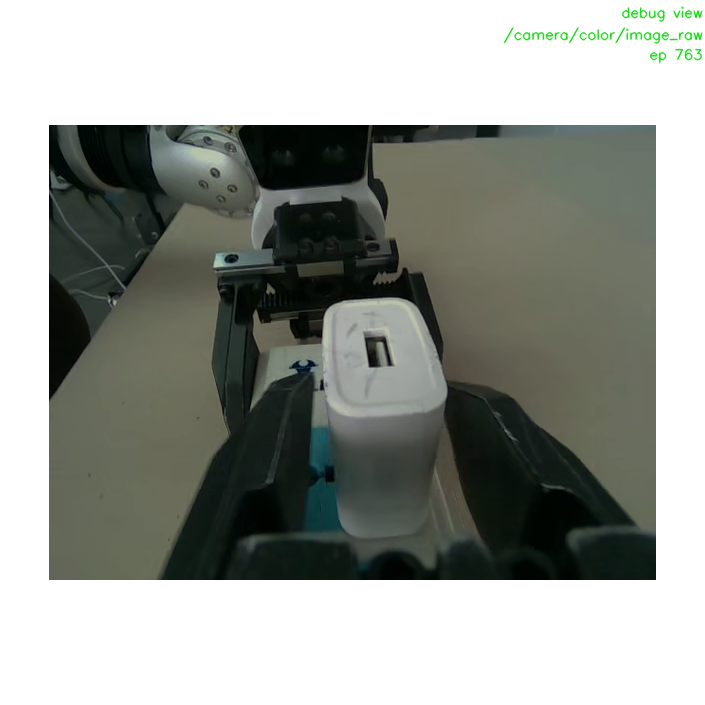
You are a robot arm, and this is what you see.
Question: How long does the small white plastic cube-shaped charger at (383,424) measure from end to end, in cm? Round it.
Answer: 6

